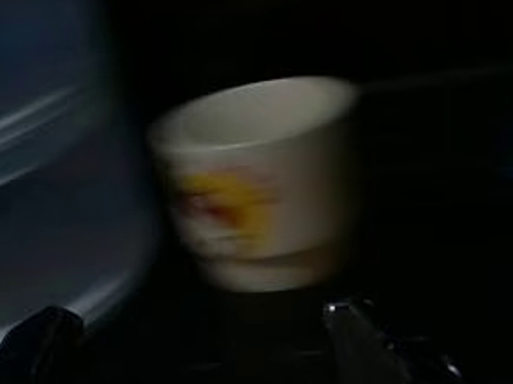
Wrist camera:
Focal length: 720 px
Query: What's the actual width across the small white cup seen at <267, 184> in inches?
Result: 4 inches
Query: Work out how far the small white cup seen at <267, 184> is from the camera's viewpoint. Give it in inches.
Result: 13 inches
